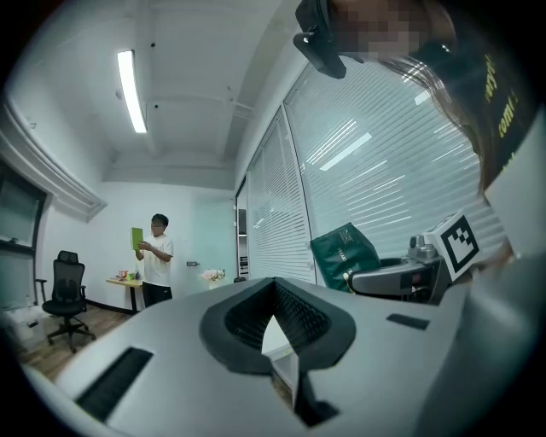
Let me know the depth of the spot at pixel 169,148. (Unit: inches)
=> Approximately 92.1 inches.
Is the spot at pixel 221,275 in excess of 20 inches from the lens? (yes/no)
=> Yes.
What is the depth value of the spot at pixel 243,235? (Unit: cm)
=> Approximately 262.7 centimetres.
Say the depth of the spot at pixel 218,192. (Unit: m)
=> Approximately 2.625 metres.
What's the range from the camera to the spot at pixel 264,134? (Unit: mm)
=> Approximately 1311 millimetres.
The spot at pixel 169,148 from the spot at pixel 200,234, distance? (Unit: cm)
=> Approximately 224.0 centimetres.
